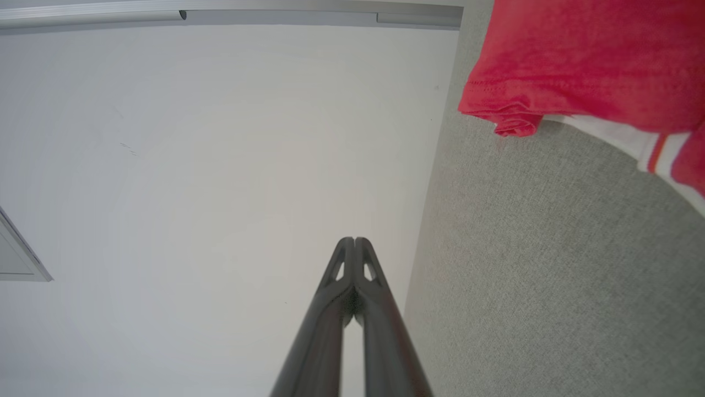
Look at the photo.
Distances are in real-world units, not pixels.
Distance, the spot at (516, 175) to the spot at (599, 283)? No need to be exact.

about 0.09 meters

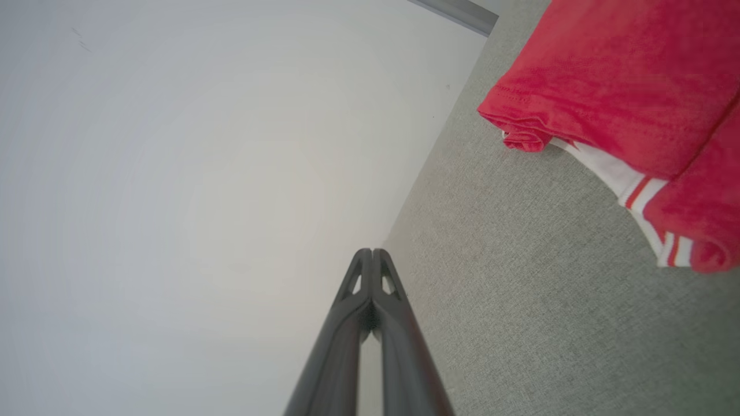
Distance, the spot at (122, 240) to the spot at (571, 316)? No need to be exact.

about 0.80 meters

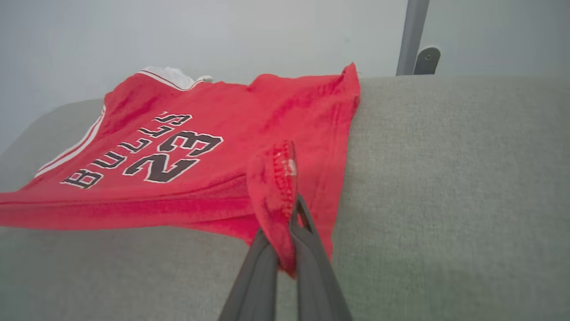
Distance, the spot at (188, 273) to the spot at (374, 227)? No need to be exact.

about 0.16 meters

